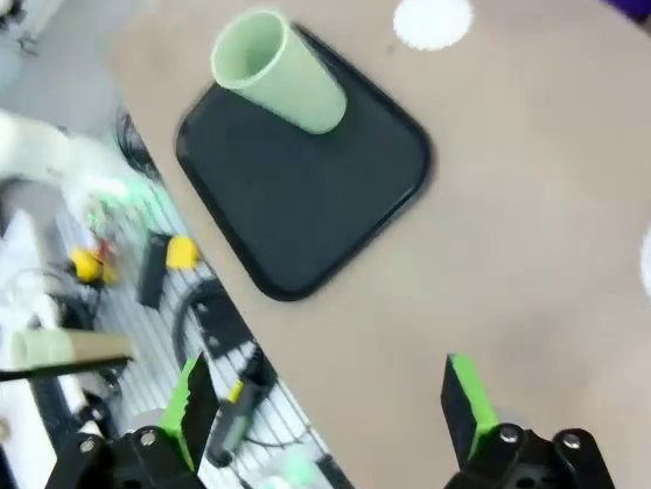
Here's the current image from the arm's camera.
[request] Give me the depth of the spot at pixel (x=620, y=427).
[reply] It's about 0.321m away.
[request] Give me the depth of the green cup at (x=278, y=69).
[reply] It's about 0.353m away.
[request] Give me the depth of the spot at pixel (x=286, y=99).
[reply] It's about 0.401m away.
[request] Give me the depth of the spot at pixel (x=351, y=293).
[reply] It's about 0.460m away.
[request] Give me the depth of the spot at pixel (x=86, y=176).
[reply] It's about 0.760m away.
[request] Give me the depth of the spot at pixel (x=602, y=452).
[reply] It's about 0.324m away.
